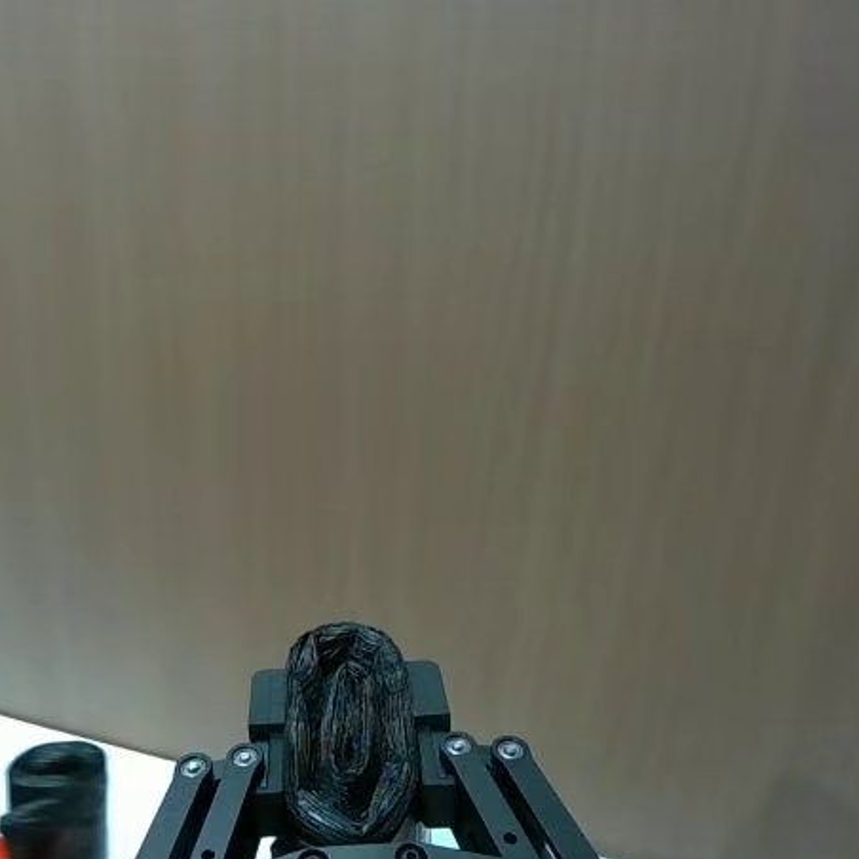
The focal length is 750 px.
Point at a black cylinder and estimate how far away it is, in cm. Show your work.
Position in the image: (52, 825)
Edges: (0, 826), (105, 826)
Size in the image = 105 - 0 = 105 px
Real size ~ 4.6 cm
Depth = focal length * real size / size in the image = 750 * 4.6 / 105 = 32.9 cm
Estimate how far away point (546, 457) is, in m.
0.402
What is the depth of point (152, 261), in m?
0.437
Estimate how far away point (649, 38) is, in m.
0.323
